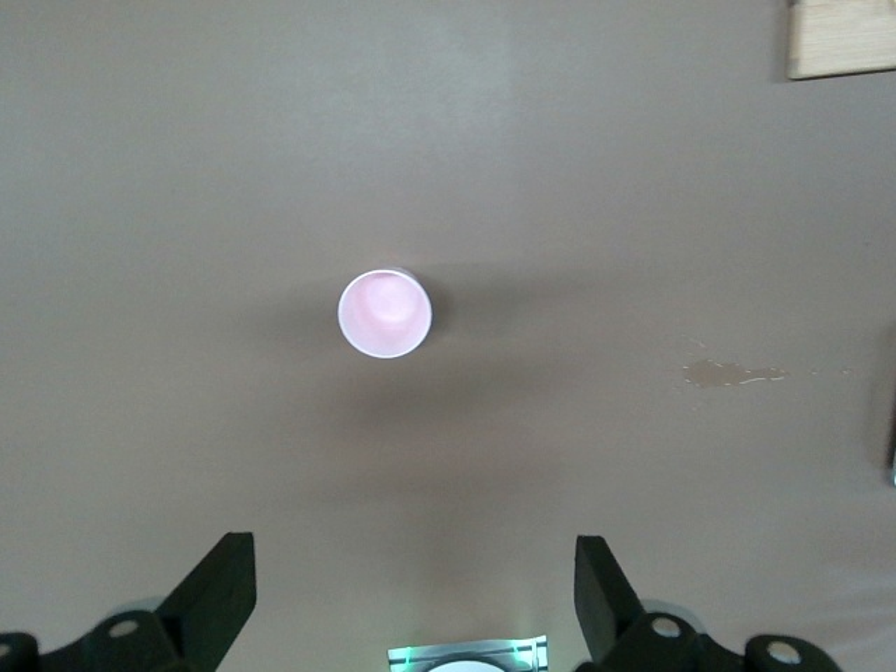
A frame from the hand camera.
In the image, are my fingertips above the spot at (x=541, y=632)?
Yes.
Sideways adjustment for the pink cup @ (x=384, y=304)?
I'd say 5.6 centimetres to the left.
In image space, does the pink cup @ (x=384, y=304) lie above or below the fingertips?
The pink cup @ (x=384, y=304) appears above the fingertips in the image.
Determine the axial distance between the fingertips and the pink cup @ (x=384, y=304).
Looks like 36.8 centimetres.
